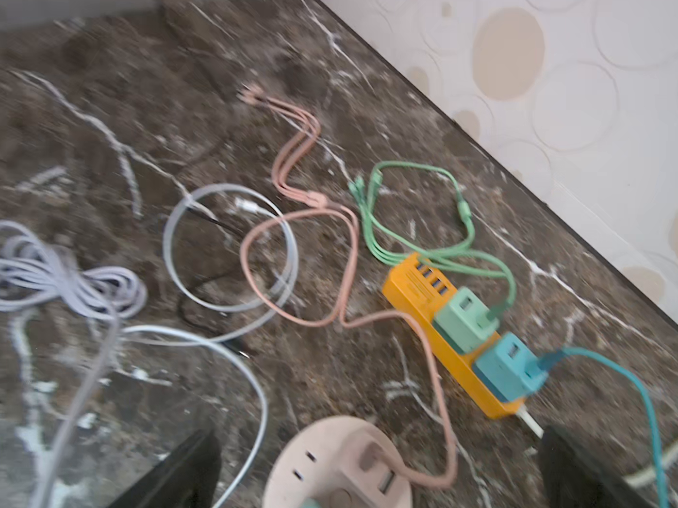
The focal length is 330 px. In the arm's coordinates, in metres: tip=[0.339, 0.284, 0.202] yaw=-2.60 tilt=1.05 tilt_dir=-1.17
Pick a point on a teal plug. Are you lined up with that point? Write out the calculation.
Teal plug: at (462, 323)
Where the gripper would land if lowered vertically: (320, 466)
Offset right in the image ~ 0.100 m
Offset up in the image ~ 0.090 m
Image right, in the arm's axes = (cos(yaw), sin(yaw)) = (cos(-2.60), sin(-2.60)) = (-0.857, -0.516)
Image up, in the arm's axes = (-sin(yaw), cos(yaw)) = (0.516, -0.857)
Move = offset right * image right + offset up * image up = 0.100 * (-0.857, -0.516) + 0.090 * (0.516, -0.857) = (-0.039, -0.129) m
Goal = tip + move = (0.339, 0.284) + (-0.039, -0.129) = (0.300, 0.155) m
Length of the move = sqrt((-0.039)**2 + (-0.129)**2) = 0.135 m
Lined up (within 0.02 m)? 0.135 >= 0.02, so no
